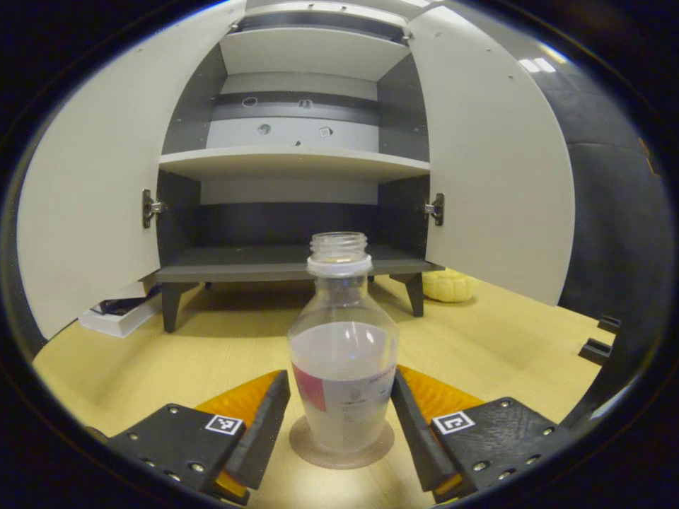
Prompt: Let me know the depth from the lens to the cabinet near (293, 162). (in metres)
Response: 0.347 meters

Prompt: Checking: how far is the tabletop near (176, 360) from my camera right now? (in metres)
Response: 0.246 meters

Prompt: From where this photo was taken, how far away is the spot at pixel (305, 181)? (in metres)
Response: 0.543 meters

